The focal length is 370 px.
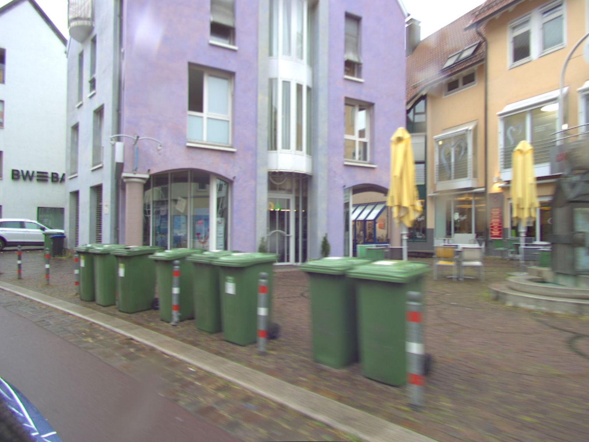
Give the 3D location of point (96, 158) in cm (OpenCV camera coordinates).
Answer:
(-763, -236, 1454)

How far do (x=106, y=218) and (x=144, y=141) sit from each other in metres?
4.75

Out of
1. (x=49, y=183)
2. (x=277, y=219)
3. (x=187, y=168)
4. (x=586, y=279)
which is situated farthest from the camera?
(x=49, y=183)

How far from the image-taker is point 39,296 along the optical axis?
7.80 meters

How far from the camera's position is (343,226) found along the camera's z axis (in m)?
12.2

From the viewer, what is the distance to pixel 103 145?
13.4 metres

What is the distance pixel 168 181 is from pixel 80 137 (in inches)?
255

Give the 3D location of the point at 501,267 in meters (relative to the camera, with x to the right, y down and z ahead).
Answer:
(6.86, 1.49, 11.87)

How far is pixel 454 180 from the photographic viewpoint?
17967 mm

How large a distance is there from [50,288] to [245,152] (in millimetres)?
5759

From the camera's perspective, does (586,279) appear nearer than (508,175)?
Yes

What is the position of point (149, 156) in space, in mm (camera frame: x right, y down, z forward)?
(-3685, -1604, 9537)

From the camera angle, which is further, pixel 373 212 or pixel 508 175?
pixel 373 212

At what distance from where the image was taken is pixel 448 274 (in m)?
9.98

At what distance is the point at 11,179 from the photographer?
23.8 meters

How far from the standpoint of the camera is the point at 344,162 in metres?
12.2

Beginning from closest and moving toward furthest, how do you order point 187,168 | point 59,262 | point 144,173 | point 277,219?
point 144,173 < point 187,168 < point 277,219 < point 59,262

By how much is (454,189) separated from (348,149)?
8396mm

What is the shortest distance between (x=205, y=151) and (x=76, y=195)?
9.99 m

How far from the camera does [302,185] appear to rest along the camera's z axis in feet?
47.8

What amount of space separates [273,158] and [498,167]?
34.5 feet

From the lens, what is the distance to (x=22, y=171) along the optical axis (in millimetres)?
23972

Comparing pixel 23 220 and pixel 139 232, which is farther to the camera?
pixel 23 220
